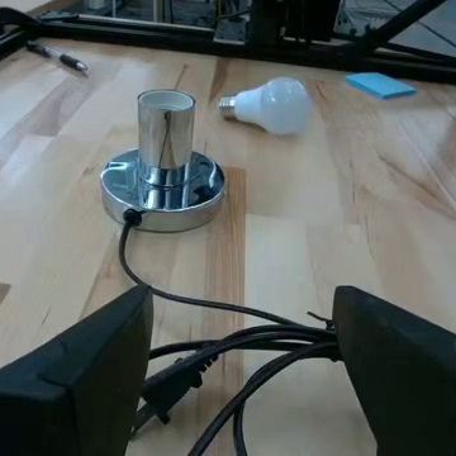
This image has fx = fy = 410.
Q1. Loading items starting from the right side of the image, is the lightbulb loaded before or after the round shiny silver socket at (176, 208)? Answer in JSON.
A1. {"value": "before"}

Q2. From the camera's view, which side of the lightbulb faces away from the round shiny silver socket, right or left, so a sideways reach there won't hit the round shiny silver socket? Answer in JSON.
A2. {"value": "right"}

